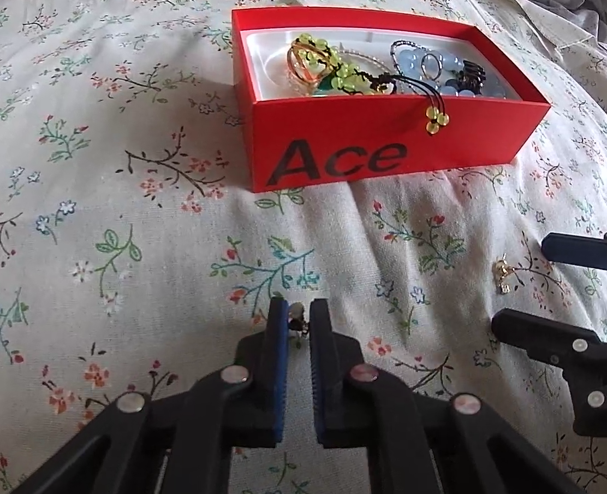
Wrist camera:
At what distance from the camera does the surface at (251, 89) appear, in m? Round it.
0.12 m
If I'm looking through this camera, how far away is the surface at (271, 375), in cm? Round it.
8 cm
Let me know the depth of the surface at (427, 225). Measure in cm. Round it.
16 cm
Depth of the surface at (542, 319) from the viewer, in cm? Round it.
12 cm
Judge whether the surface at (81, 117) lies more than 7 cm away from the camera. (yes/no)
Yes
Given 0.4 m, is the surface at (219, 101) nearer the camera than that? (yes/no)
Yes
